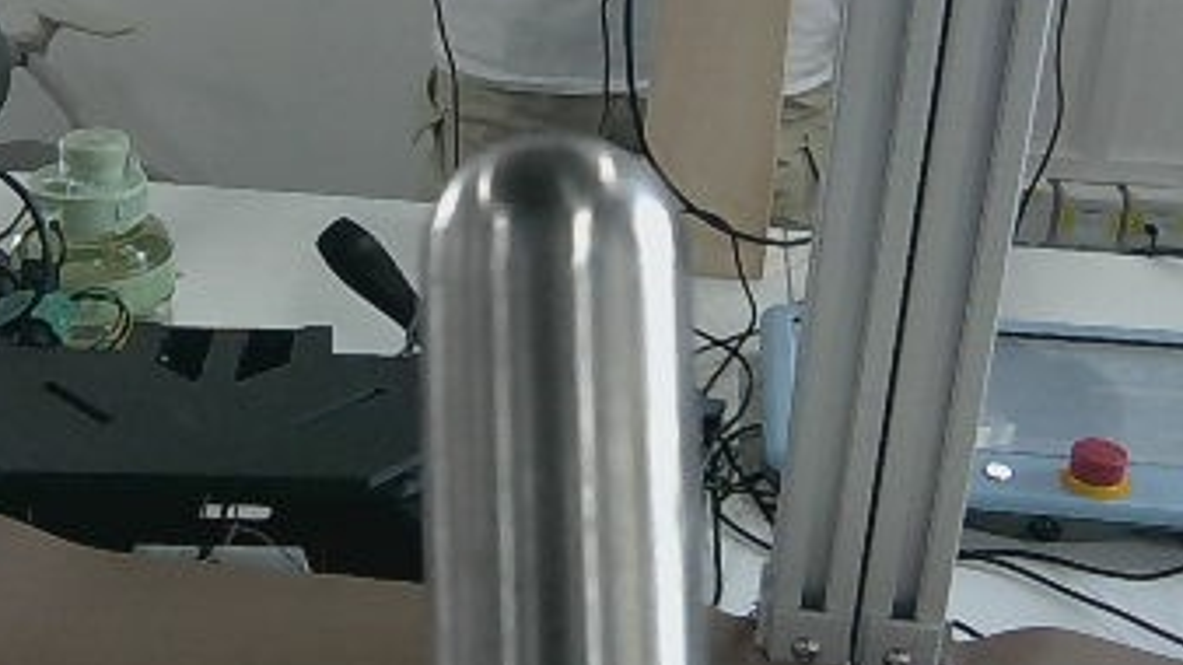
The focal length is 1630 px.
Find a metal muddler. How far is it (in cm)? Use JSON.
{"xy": [565, 418], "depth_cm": 10.1}
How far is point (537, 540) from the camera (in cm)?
9.9
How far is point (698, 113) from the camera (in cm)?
115.8
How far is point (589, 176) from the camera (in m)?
0.106
